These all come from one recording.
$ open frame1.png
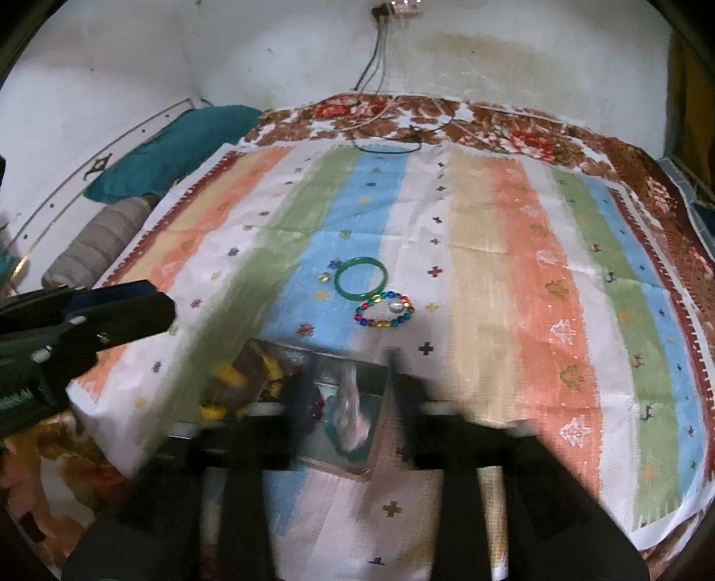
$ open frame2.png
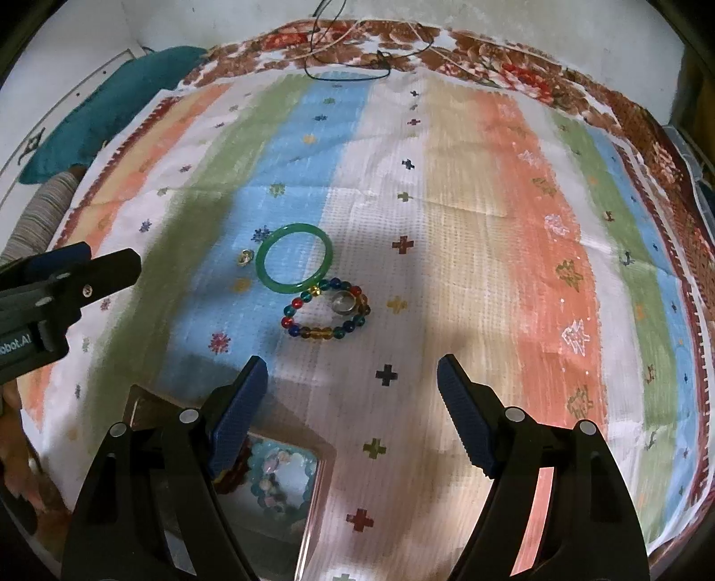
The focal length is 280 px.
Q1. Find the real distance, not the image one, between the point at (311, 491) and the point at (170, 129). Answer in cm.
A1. Around 65 cm.

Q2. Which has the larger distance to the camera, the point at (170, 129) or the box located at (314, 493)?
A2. The point at (170, 129).

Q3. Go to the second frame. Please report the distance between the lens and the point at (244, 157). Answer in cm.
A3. Around 33 cm.

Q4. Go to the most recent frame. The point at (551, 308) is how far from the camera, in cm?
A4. Around 22 cm.

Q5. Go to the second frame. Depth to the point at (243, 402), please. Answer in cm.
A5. Around 9 cm.

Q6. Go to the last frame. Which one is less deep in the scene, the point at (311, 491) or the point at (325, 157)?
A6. The point at (311, 491).

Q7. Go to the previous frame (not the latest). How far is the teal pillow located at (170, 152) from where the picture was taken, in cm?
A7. Around 64 cm.

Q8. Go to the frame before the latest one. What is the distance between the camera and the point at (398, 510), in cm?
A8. Around 18 cm.

